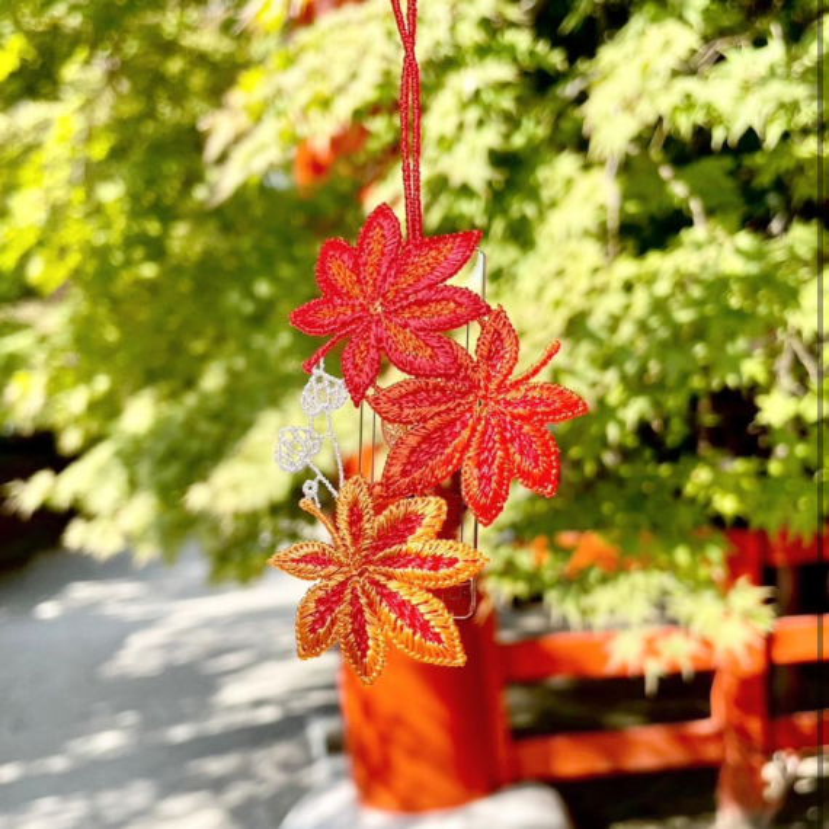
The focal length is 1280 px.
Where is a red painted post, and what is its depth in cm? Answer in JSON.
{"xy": [429, 727], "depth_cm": 220.1}
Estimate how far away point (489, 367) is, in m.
1.084
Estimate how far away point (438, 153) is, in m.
1.792
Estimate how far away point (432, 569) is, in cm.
106.4
